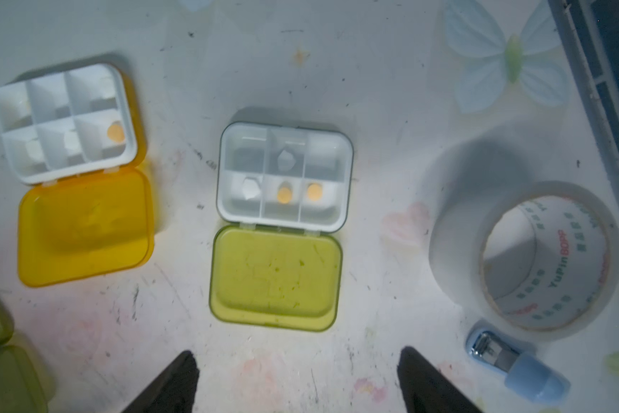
1. Would the white tray at (x=253, y=144) remain out of reach after the fingertips travel 30 cm straight toward it?
No
2. so is the white fragment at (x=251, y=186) more than 8 cm from the fingertips in a straight line or what?
Yes
